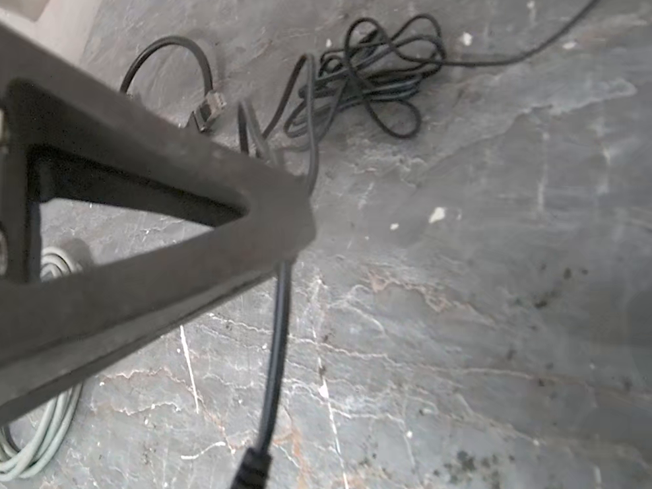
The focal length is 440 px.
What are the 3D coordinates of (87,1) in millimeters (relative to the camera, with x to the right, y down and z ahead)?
(-317, -307, 545)

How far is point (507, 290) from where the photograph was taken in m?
0.165

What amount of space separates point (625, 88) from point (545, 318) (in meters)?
0.070

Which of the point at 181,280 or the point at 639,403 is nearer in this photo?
the point at 181,280

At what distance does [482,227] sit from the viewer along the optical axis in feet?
0.574

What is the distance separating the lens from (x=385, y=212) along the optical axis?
197 millimetres

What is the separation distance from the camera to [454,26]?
0.680 feet

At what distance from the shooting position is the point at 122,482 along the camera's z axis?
23.4 centimetres

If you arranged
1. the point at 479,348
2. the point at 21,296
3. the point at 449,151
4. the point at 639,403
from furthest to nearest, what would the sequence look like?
the point at 449,151
the point at 479,348
the point at 639,403
the point at 21,296

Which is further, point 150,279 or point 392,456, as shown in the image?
point 392,456

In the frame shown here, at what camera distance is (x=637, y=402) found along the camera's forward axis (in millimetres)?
141

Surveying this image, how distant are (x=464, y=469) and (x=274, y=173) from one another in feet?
0.369

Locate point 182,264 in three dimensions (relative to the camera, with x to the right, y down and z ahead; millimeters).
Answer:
(-25, 3, 73)

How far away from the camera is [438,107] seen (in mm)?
200

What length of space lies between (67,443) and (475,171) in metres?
0.296

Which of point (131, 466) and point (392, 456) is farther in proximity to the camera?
point (131, 466)

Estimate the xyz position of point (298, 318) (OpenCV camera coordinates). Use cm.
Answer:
(-1.4, 3.2, 20.4)

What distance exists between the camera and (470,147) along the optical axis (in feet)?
0.614

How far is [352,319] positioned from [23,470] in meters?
0.277

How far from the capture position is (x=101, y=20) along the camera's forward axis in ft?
1.555

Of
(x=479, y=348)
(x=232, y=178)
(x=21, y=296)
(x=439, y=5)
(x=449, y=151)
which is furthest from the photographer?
(x=439, y=5)

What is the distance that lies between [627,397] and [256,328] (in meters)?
0.133

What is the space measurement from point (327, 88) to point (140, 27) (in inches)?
10.72
